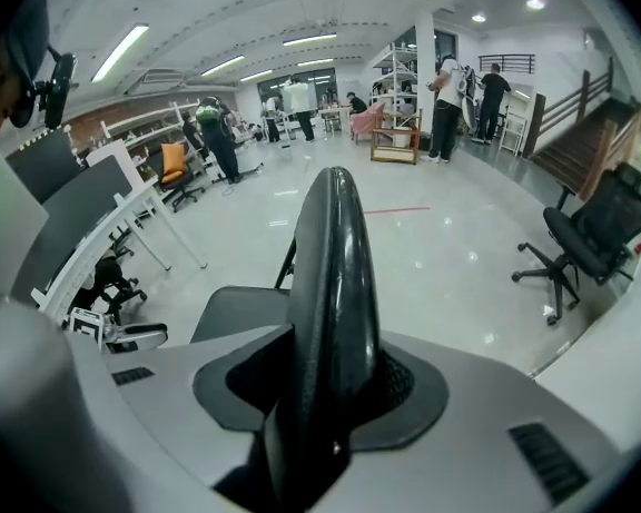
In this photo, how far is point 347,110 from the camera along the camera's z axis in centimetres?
347.6

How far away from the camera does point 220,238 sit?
4.792ft

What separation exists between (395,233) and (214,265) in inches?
57.24

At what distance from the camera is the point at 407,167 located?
200.4 cm

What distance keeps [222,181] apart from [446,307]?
11.466 ft

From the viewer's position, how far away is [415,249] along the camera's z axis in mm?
1066

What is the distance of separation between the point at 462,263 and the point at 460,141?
106.41 inches

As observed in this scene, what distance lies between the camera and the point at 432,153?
2039mm

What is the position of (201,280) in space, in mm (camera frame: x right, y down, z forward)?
(-909, 201, 1136)

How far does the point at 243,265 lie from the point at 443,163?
308.1 cm

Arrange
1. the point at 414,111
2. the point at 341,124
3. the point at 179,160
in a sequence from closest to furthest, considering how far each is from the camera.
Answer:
the point at 179,160 → the point at 414,111 → the point at 341,124

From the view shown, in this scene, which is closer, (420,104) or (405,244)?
(405,244)

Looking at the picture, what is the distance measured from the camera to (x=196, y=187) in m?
2.764

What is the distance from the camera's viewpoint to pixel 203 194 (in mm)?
2403

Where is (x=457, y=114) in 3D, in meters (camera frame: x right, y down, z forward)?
(1.942, -1.954, 1.450)

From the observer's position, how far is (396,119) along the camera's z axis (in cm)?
250.0

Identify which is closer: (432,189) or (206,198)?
(432,189)

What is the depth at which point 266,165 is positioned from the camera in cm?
283.1

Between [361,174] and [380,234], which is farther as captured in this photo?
[361,174]

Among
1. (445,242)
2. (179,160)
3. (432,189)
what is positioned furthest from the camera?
(179,160)

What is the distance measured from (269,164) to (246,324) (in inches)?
124.24

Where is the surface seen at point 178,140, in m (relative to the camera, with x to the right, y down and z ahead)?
(-3.534, -2.777, 2.825)

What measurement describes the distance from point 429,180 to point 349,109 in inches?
140.98
